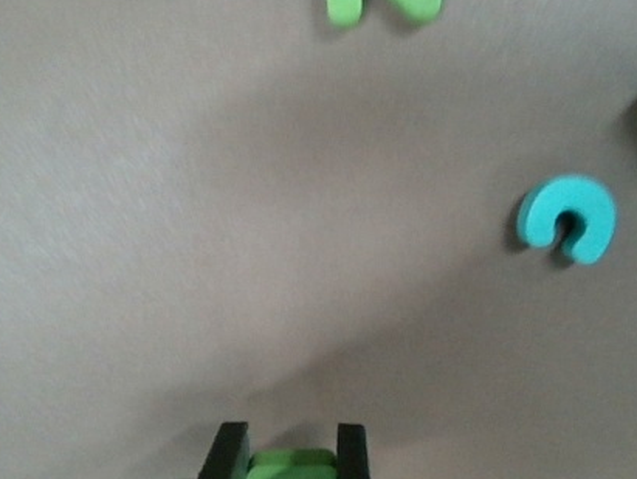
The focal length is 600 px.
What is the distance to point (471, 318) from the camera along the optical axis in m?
0.173

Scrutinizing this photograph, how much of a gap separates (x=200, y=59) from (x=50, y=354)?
3.64 inches

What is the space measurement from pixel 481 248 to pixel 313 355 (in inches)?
2.24

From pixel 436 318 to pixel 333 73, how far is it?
0.245 feet

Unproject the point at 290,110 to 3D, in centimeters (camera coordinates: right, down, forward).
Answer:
(-0.7, -3.5, 16.3)

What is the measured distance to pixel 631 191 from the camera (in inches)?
6.68

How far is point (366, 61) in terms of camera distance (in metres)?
0.162

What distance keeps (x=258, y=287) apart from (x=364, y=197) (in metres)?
0.039

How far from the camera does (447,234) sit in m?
0.170

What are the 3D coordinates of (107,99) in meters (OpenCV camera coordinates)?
(-0.056, -0.037, 0.161)

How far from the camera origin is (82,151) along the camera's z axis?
0.163 metres

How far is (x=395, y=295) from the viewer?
0.172m

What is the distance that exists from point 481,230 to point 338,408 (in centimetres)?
6.6

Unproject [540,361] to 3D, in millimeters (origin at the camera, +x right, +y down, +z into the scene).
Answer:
(66, 36, 176)

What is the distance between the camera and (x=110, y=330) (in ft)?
0.559

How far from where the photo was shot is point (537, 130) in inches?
6.55

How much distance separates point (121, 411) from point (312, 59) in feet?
0.371

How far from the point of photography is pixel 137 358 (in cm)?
17.2
